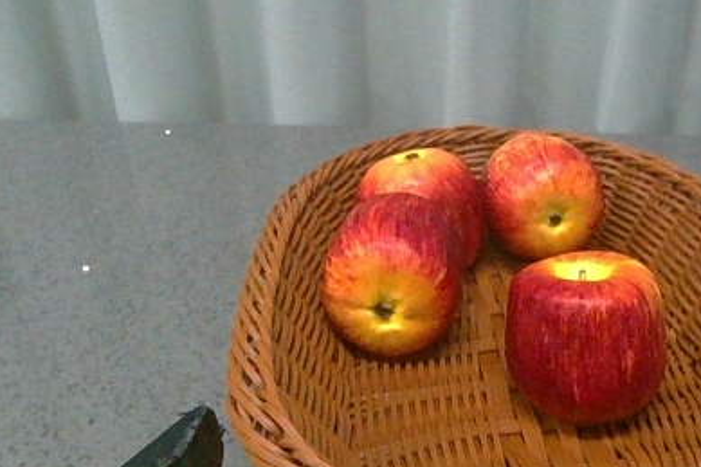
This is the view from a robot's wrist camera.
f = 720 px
For my lab report, what is the width of the apple seen at [584, 338]? I need it in m. 0.062 m
Camera-to-apple seen at [584, 338] range? I need it in m. 0.268 m
